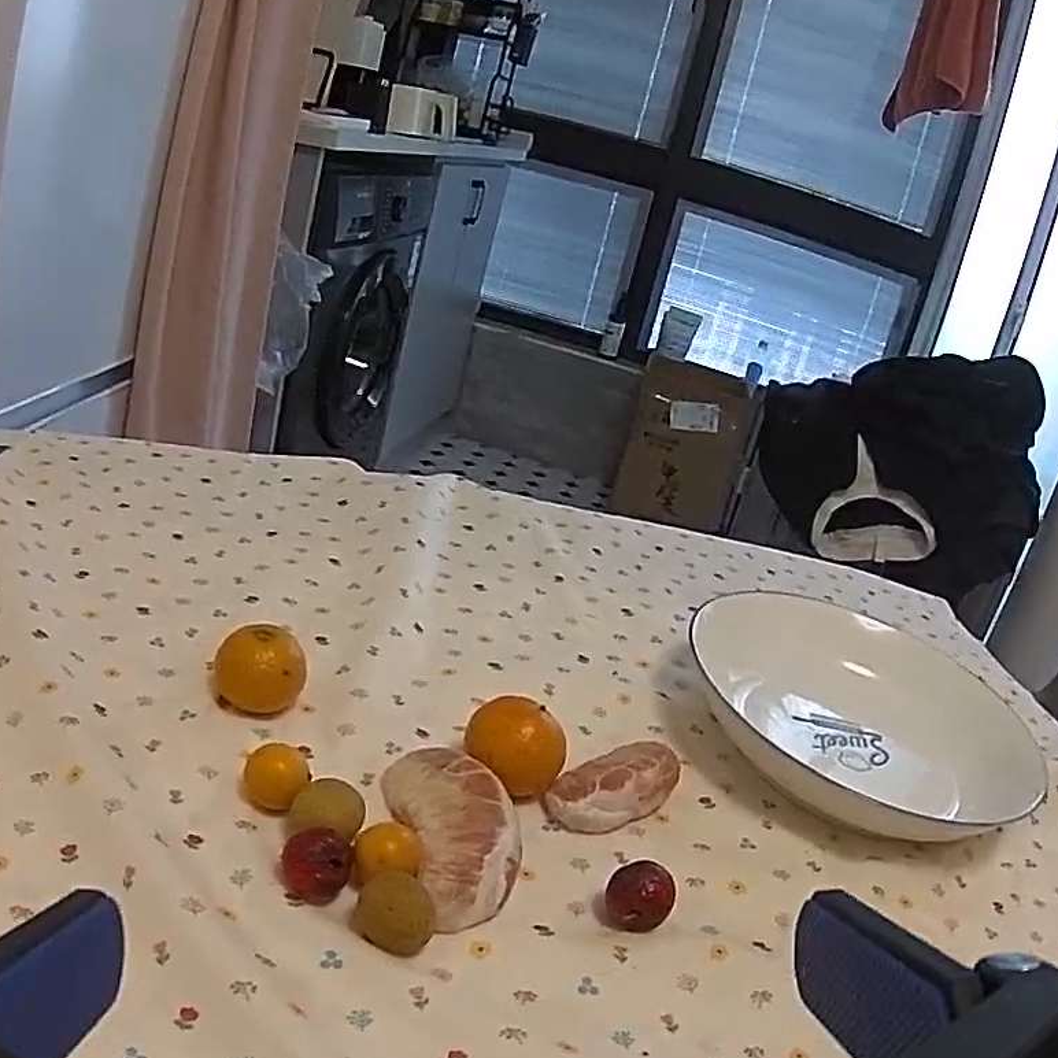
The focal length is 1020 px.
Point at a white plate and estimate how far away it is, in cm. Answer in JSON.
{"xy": [843, 709], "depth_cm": 54.4}
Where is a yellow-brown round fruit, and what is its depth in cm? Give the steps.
Location: (394, 913)
Edges: (360, 895), (433, 931)
Size in the image = √((433 − 360)² + (931 − 895)²) = 81 px
Real size ≈ 2.7 cm
Distance from the camera = focal length × real size / size in the image = 1020 × 2.7 / 81 = 34.0 cm
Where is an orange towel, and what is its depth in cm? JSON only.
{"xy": [957, 28], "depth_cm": 171.6}
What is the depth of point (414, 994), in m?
0.32
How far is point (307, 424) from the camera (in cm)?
195.9
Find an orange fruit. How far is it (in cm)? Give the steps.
Location: (515, 739)
Edges: (481, 705), (554, 779)
Size in the image = √((554 − 481)² + (779 − 705)²) = 104 px
Real size ≈ 4.2 cm
Distance from the camera = focal length × real size / size in the image = 1020 × 4.2 / 104 = 41.2 cm
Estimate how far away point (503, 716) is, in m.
0.41
